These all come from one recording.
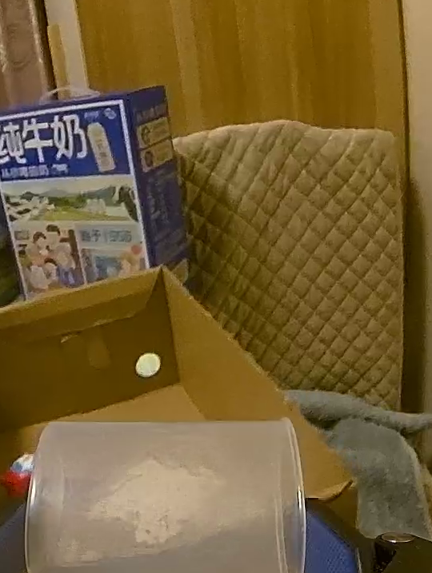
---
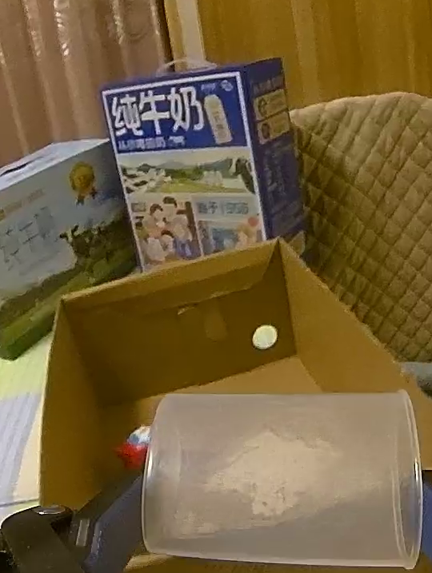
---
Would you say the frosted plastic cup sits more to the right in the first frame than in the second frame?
No.
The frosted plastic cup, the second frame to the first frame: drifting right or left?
Left.
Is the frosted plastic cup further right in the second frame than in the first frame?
Yes.
